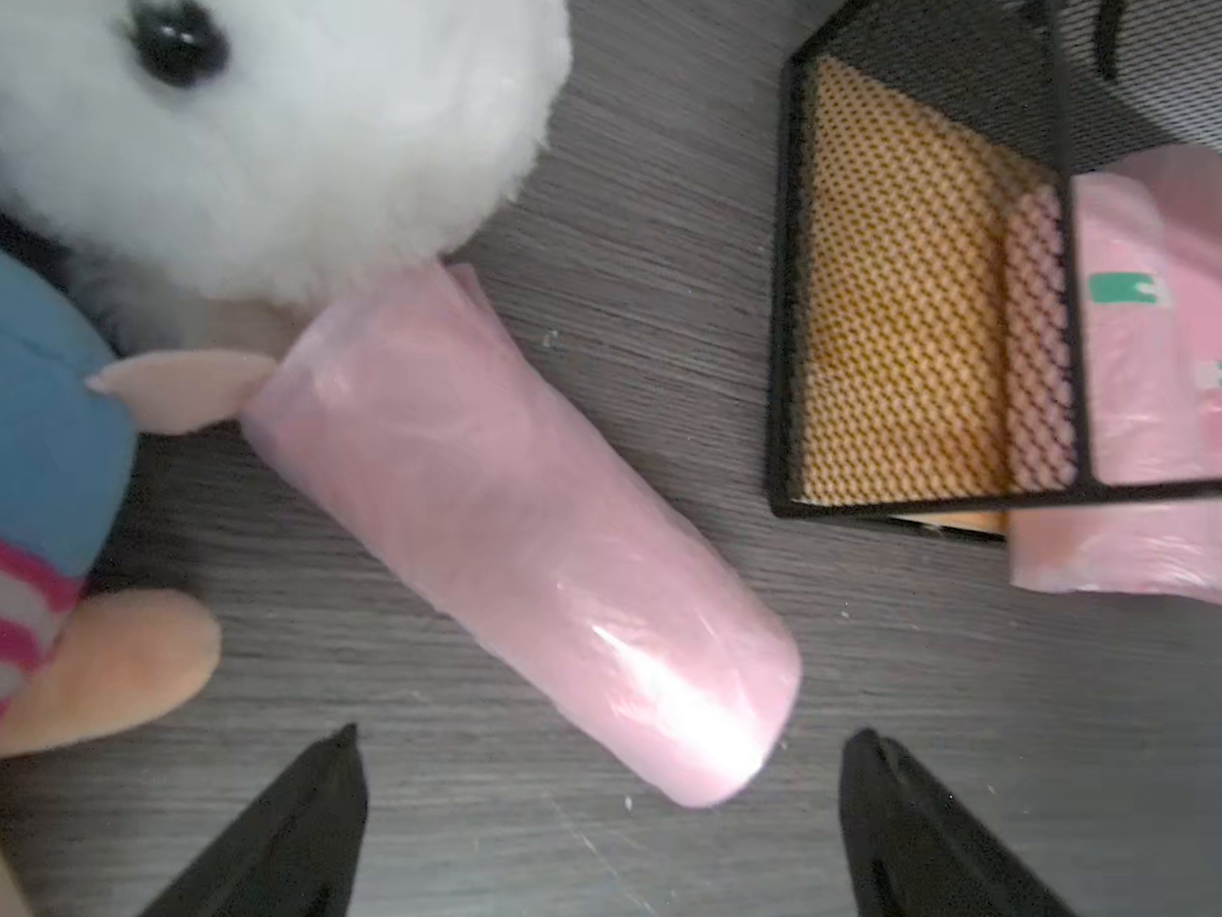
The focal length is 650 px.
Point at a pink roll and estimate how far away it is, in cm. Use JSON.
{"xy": [408, 419], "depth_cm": 11.9}
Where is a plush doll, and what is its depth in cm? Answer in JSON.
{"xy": [226, 58], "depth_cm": 8.8}
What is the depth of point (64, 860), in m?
0.126
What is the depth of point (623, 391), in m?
0.194
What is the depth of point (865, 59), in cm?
23.7
